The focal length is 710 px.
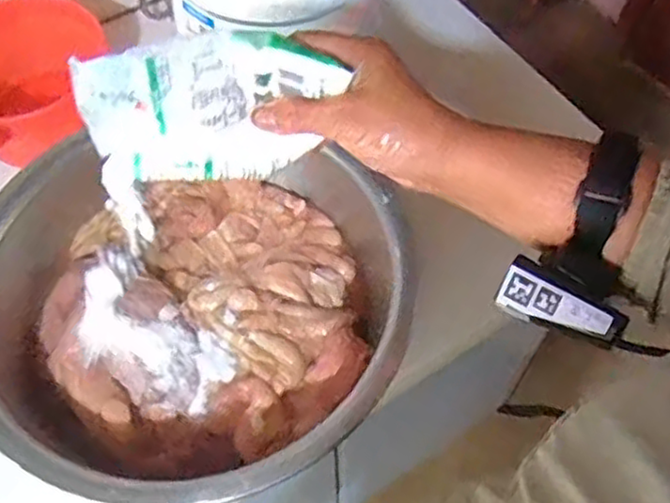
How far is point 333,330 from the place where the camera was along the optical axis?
629 millimetres

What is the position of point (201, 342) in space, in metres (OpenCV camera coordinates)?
(-0.115, 0.079, 0.614)

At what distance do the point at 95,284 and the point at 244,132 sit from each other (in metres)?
0.204

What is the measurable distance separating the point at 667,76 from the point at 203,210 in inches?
71.26

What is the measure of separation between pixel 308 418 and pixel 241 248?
0.580 feet

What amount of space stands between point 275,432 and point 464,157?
0.989 feet

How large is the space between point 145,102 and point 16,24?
1.464ft

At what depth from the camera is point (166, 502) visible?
49.5cm

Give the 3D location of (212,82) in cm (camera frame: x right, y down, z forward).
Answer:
(-7.0, -9.6, 40.8)

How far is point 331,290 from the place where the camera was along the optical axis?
65.3 cm

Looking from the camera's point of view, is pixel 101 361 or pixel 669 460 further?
pixel 101 361

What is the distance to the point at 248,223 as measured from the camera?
69.3 centimetres

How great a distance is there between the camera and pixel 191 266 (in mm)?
665

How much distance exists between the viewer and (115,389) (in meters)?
0.591

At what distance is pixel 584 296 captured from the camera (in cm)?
38.1

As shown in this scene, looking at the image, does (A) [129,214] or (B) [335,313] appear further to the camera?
(B) [335,313]

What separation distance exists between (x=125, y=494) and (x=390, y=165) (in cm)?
29.3

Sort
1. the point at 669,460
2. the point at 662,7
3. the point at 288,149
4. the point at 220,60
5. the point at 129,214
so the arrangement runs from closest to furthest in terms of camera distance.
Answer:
the point at 669,460 → the point at 220,60 → the point at 288,149 → the point at 129,214 → the point at 662,7

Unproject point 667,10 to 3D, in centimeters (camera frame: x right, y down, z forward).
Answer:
(88.4, -64.0, 187.1)

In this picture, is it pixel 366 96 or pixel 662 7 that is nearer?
pixel 366 96

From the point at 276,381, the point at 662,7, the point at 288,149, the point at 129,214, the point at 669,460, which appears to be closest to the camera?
the point at 669,460

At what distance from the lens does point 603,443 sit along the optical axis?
0.230m

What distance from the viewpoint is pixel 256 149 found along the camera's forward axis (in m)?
0.452
